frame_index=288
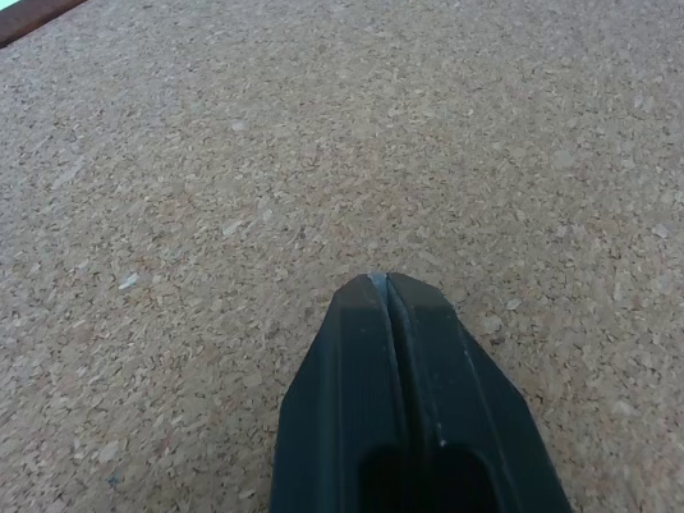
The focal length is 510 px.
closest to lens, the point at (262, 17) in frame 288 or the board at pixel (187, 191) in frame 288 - The board at pixel (187, 191) in frame 288
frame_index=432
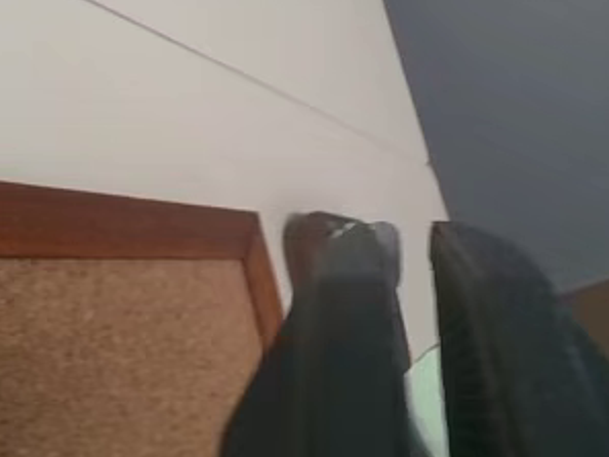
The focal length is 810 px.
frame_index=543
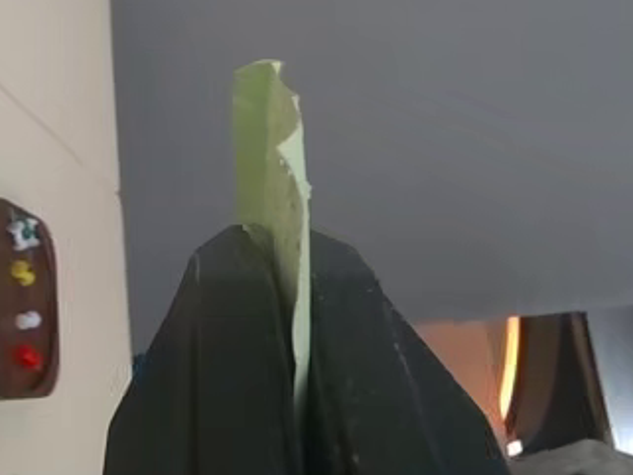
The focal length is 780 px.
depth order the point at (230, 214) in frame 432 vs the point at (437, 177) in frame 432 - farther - The point at (437, 177) in frame 432
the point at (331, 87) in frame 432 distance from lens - 46.6 cm
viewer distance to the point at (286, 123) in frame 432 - 38.5 cm
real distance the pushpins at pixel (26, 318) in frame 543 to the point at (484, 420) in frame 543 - 28.9 cm
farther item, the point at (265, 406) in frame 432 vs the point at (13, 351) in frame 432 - The point at (13, 351) in frame 432
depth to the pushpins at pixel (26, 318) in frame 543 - 32.2 cm
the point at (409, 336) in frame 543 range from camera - 7.4 cm
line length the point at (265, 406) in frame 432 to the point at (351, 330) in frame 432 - 1.0 cm
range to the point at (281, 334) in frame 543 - 7.1 cm
